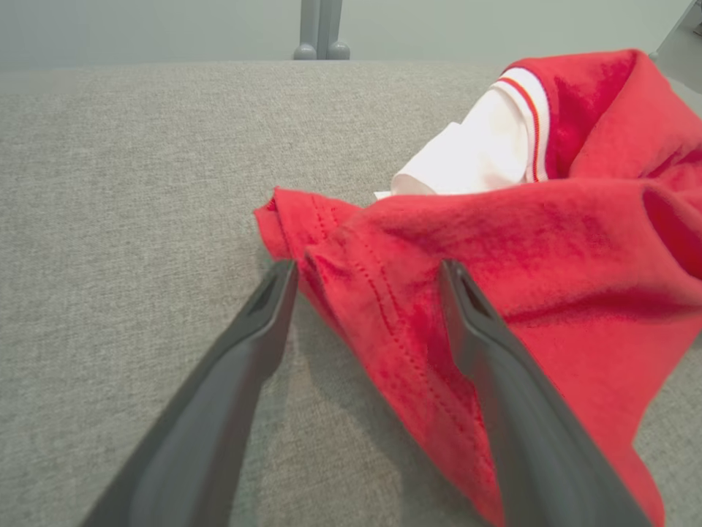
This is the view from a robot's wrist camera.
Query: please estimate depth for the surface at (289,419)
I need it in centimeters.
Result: approximately 12.2 centimeters
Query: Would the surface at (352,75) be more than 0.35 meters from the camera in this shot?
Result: no
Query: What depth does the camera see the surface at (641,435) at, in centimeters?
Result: approximately 13.5 centimeters
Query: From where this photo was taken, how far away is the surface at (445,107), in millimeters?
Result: approximately 253 millimeters
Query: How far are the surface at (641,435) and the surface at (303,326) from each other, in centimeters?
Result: approximately 14.0 centimeters
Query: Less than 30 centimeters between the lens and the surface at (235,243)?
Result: yes
